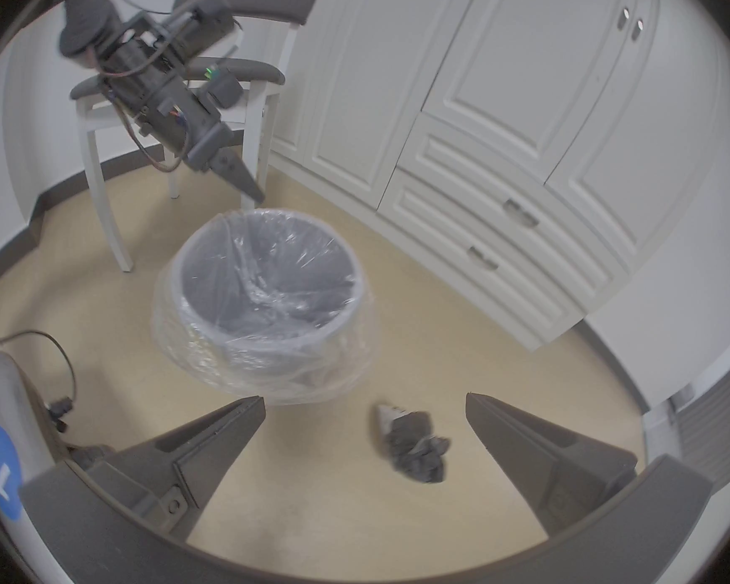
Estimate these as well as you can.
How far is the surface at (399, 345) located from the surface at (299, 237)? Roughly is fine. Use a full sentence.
The direct distance between the surface at (399, 345) and the surface at (299, 237) works out to 14 inches.
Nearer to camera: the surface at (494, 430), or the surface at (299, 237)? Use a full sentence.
For the surface at (494, 430) versus the surface at (299, 237), closer to the camera is the surface at (494, 430).
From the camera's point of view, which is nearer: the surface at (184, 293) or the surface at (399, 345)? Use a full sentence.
Of the surface at (184, 293) and the surface at (399, 345), the camera is closer to the surface at (184, 293).
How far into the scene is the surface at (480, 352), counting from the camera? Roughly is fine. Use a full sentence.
The surface at (480, 352) is at a depth of 24 inches.
